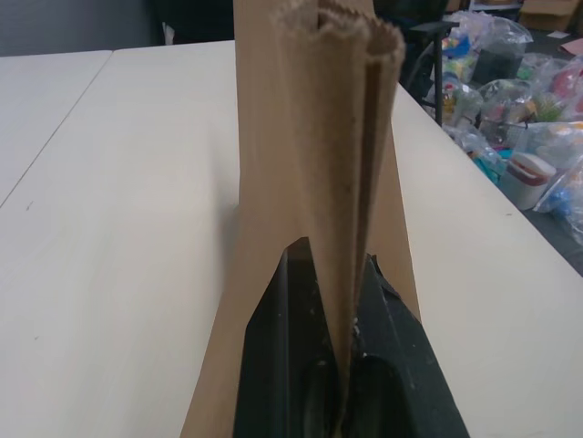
Question: checking depth order, the spot at <78, 119> or the spot at <558, 273> nearer the camera?
Answer: the spot at <558, 273>

Question: Work out how far the spot at <158, 370> is from the camera's viewpoint. Report lengths in metres.
Answer: 0.186 m

Question: Is the spot at <569, 278> less than 0.1 m away from where the picture was taken?
Answer: no

Question: How far is the spot at <195, 228> from me, looking through this camera (metres)?
Answer: 0.262 m

Question: Can you tell how far the spot at <125, 326> is from the camera (metres)?
Answer: 0.205 m

